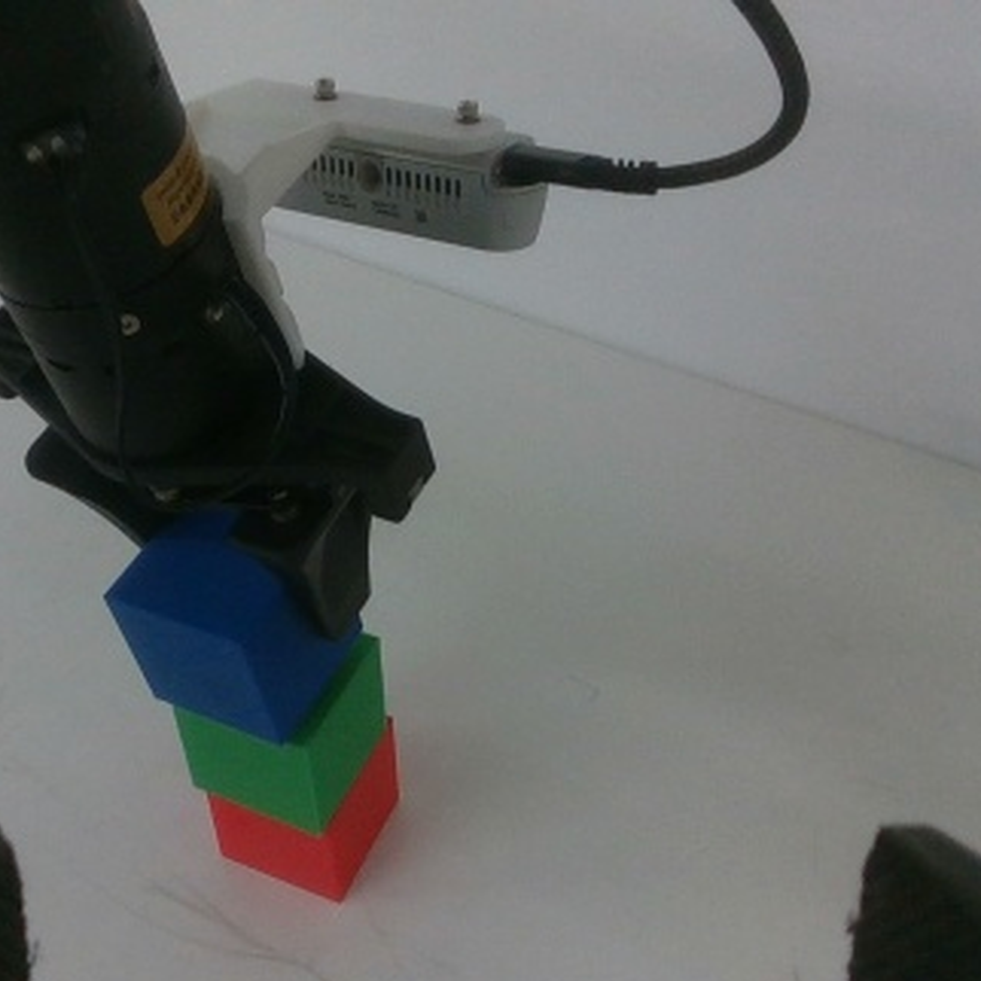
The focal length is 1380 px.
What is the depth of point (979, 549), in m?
0.611
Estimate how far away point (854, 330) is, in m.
0.630
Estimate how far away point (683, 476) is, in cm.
64.9
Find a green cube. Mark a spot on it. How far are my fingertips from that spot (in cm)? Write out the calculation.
Where the fingertips would meet: at (446, 915), depth ≈ 11.9 cm
Green cube: at (290, 778), depth ≈ 44.6 cm
Forward = object depth - fingertip depth = 44.6 - 11.9 = 32.7 cm
Right of the fingertips ≈ -3.2 cm
Down from the fingertips ≈ 4.3 cm
Distance = sqrt(forward^2 + right^2 + down^2) = sqrt(32.7^2 + (-3.2)^2 + 4.3^2) = 33.1 cm
